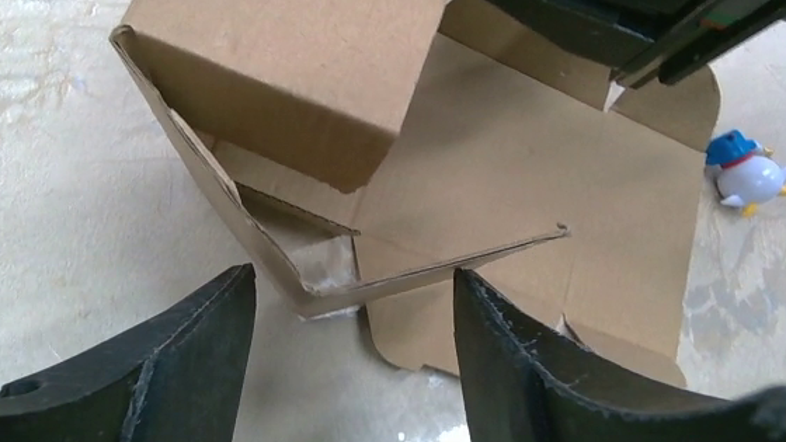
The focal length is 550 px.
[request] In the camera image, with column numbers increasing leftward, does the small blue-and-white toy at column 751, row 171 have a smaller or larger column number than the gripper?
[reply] Smaller
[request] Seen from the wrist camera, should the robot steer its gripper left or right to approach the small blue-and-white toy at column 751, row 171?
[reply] Right
